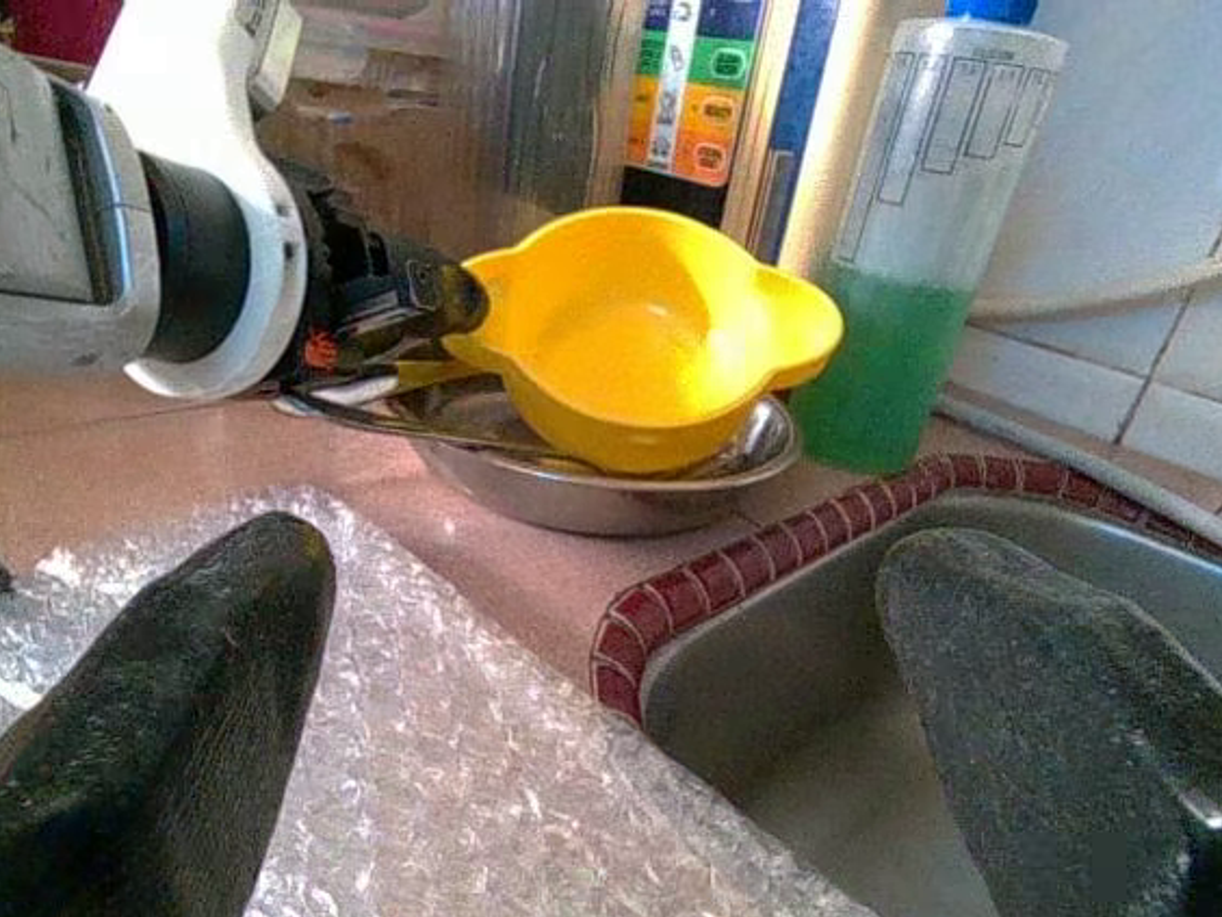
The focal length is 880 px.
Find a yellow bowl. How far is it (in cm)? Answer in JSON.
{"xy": [635, 334], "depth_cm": 34.9}
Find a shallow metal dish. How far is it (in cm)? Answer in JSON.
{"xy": [568, 497], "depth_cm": 28.5}
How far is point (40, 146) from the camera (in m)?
0.153
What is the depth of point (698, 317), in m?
0.349
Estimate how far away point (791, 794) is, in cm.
39.3
